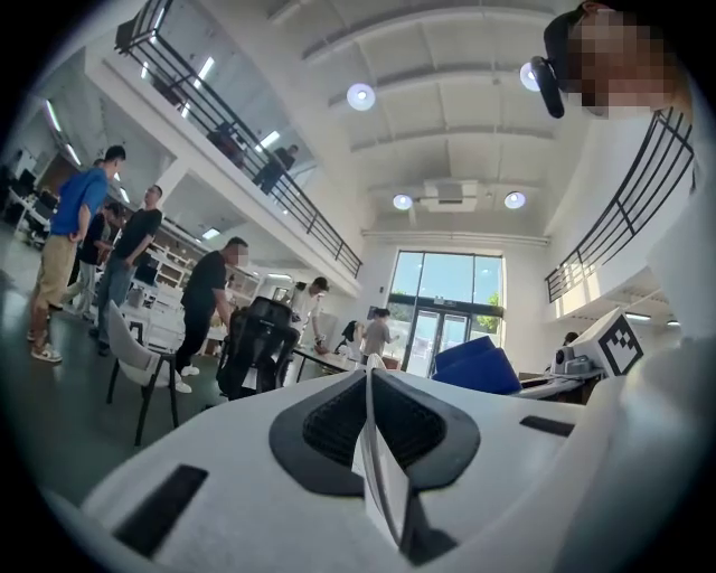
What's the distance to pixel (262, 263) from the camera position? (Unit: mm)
5066 mm
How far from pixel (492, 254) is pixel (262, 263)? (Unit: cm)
745.2 cm
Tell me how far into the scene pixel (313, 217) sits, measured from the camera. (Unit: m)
3.921 m
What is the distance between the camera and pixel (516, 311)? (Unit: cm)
362.8 cm
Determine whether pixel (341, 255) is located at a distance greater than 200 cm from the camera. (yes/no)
Yes
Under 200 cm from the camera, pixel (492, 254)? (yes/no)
No
